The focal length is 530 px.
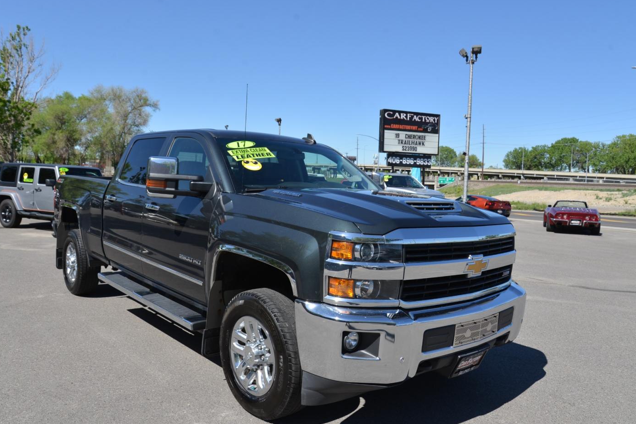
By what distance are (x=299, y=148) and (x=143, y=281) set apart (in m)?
1.99

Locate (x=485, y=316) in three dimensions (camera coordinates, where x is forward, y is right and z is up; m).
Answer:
(3.42, 1.08, -0.67)

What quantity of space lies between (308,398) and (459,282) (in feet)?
3.87

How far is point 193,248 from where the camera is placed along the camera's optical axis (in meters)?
4.08

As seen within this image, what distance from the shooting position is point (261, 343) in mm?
3407

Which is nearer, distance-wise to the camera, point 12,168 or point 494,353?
point 494,353

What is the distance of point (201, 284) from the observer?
4.04 metres

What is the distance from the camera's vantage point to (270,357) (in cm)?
331

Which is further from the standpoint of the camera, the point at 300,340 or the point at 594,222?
the point at 594,222

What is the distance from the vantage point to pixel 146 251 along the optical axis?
4.81 meters

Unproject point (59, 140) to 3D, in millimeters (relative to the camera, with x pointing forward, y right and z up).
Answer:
(55113, -27108, 7526)

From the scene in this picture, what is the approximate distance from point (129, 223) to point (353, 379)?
121 inches

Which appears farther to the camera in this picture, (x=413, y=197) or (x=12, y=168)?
(x=12, y=168)

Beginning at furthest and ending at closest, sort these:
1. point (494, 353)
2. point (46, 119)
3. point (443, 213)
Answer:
point (46, 119) → point (494, 353) → point (443, 213)

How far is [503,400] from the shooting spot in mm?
3949

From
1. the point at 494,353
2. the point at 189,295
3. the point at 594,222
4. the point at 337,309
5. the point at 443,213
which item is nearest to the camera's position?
the point at 337,309

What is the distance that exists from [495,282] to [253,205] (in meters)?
1.80

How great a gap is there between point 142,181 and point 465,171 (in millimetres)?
26987

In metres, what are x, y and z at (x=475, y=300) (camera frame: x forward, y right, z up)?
(3.52, 1.04, -0.59)

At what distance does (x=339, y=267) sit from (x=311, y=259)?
20 cm

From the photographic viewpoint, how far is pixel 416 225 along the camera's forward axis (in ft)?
10.3

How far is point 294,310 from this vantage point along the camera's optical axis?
3188mm

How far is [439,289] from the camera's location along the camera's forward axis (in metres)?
3.23
